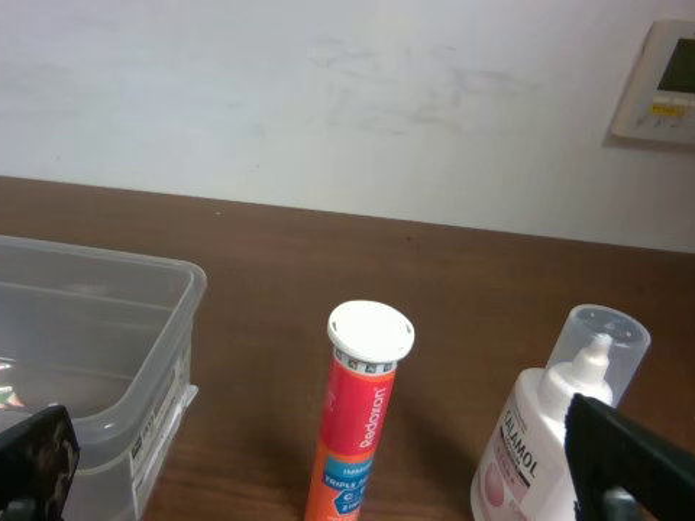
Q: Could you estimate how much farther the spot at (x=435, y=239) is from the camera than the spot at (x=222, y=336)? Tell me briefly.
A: In this image, the spot at (x=435, y=239) is behind the spot at (x=222, y=336) by roughly 22.4 centimeters.
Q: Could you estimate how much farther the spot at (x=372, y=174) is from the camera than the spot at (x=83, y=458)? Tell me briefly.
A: In this image, the spot at (x=372, y=174) is behind the spot at (x=83, y=458) by roughly 52.2 centimeters.
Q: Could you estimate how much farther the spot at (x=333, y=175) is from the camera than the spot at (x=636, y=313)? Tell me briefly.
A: In this image, the spot at (x=333, y=175) is behind the spot at (x=636, y=313) by roughly 9.1 centimeters.
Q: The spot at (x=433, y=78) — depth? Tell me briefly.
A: The distance from the camera to the spot at (x=433, y=78) is 55.2 centimeters.
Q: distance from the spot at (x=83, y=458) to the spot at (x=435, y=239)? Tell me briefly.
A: Straight-line distance, the spot at (x=83, y=458) to the spot at (x=435, y=239): 54.4 centimeters.
